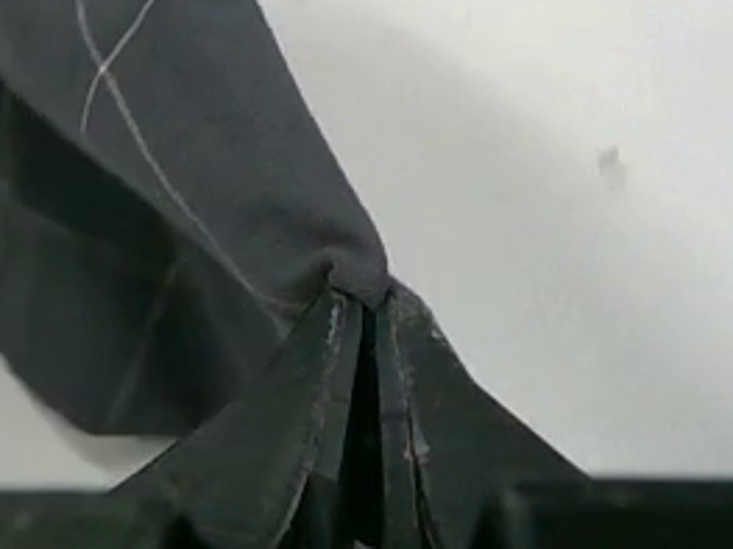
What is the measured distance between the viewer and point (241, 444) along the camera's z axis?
9.2 centimetres

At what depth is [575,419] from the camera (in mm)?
476

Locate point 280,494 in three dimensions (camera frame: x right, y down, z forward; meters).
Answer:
(-0.006, 0.016, 0.081)

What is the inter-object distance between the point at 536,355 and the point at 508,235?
5.9 cm

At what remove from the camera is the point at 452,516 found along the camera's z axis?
0.075 metres

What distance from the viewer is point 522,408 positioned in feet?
1.580

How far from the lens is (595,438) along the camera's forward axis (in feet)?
1.548

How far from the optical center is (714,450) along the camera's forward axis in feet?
1.526

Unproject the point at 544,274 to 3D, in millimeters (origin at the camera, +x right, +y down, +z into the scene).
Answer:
(81, -1, 503)

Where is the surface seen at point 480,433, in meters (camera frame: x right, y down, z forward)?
(0.010, 0.013, 0.094)

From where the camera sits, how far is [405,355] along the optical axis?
0.372ft

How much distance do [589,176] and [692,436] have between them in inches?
5.05

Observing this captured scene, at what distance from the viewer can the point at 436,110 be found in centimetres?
54.3

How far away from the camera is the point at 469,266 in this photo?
1.667 ft

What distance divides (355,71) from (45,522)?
0.530 metres
